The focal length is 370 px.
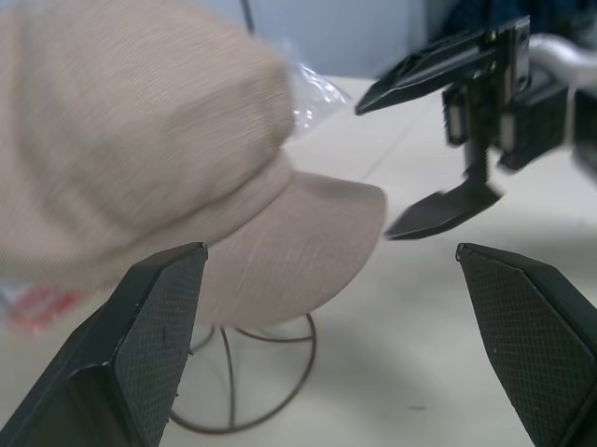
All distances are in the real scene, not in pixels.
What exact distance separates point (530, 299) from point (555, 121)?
6.71 inches

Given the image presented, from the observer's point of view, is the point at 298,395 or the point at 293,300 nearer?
the point at 293,300

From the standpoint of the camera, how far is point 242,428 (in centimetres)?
28.5

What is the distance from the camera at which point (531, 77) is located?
0.19 metres

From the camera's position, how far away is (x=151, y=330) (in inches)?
2.63

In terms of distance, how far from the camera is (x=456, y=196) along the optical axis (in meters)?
0.22

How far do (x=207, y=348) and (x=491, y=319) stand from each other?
0.995 feet

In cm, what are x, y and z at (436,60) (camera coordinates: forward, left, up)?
(17.8, -6.7, 8.1)

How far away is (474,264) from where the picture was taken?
0.10m

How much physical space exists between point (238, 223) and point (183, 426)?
21.3cm

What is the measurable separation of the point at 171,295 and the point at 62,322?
16.80 inches

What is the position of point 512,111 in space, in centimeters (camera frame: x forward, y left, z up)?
(18.8, -11.1, 5.9)

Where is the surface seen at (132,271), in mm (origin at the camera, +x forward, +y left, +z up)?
(76, 34, -10)

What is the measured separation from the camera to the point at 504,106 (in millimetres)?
192

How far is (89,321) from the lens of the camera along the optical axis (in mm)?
64

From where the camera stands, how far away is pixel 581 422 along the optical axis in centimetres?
6.5

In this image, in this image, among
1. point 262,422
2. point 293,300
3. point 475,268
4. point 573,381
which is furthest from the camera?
point 262,422

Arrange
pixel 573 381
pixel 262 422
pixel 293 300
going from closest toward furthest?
pixel 573 381
pixel 293 300
pixel 262 422

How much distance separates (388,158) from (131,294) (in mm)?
493

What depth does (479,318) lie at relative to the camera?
94mm

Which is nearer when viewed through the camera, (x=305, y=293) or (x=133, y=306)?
(x=133, y=306)

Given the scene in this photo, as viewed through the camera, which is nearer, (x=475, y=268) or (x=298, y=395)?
(x=475, y=268)

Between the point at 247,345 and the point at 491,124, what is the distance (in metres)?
0.27
